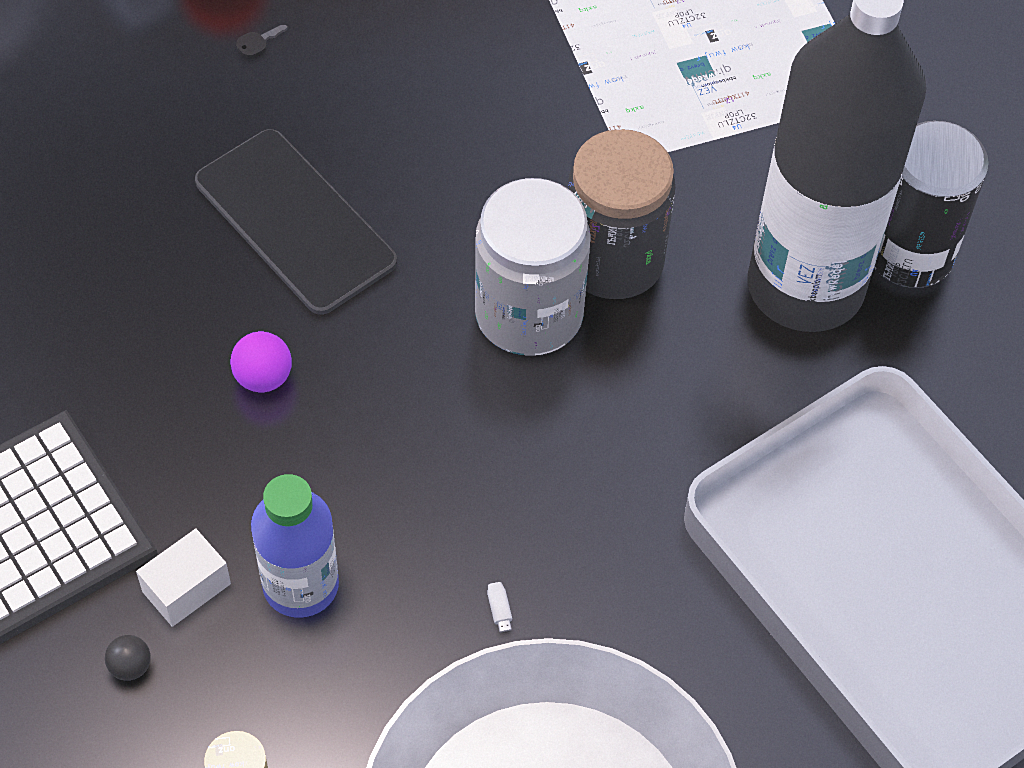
Q1. Judge whether the ball located at 261,362 lies more than 0.8m away from the camera.
A1. Yep

Q2. Judge whether the jar located at 624,210 lies more than 0.87m away from the camera.
A2. Yep

Q3. Judge whether the can located at 932,205 lies more than 3m away from the camera.
A3. Nope

Q4. Judge whether point 589,554 lies more than 0.89m away from the camera.
A4. Yep

Q5. Judge whether point 884,654 lies more than 0.7m away from the camera.
A5. Yep

Q6. Judge whether point 923,186 lies more than 0.6m away from the camera.
A6. Yep

Q7. What's the range from the camera to point 778,314 (m)? Roughly is fine. Use a full sentence.
A7. The camera is separated from point 778,314 by 1.5m.

